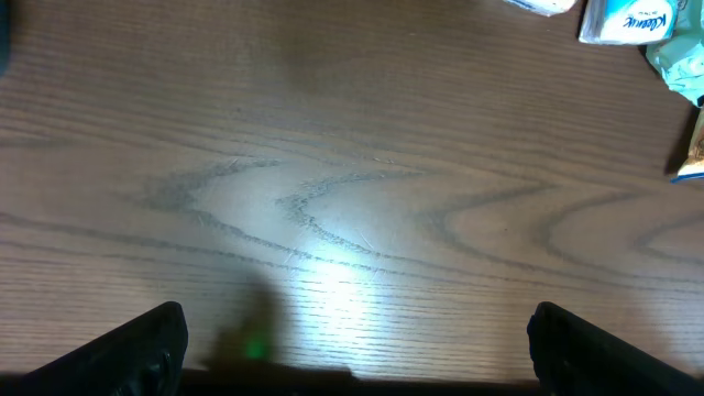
### For the packet located at (634, 22), give the up-or-down offset from the gripper's boresight in the wrist image. In cm, please.
About 7.4 cm up.

### Relative to the gripper, is the packet located at (634, 22) on the left?
No.

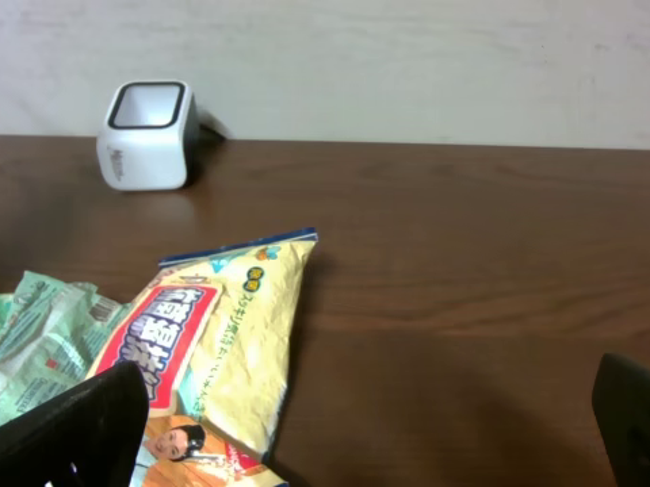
### Relative to the gripper, is the barcode on the left?
Yes.

